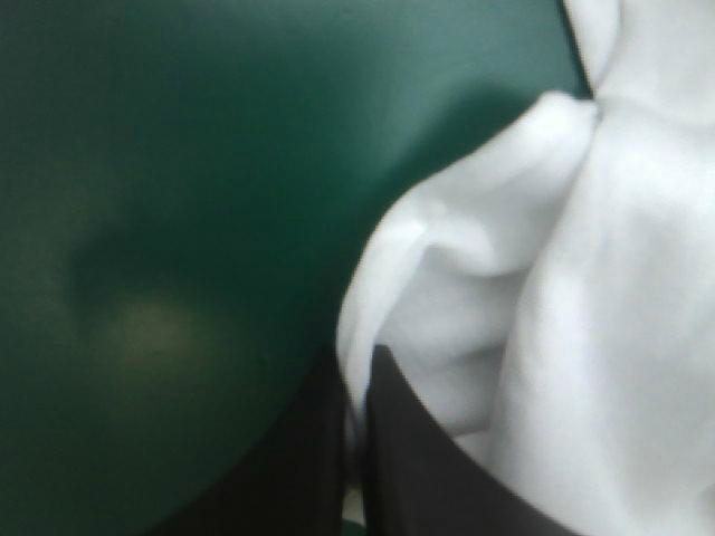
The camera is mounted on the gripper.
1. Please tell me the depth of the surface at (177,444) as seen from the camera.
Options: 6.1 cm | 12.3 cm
12.3 cm
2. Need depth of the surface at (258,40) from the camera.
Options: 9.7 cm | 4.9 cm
9.7 cm
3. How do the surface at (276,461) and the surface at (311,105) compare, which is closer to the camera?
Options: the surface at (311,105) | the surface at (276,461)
the surface at (276,461)
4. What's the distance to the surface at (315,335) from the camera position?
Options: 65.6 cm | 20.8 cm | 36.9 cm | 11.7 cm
11.7 cm
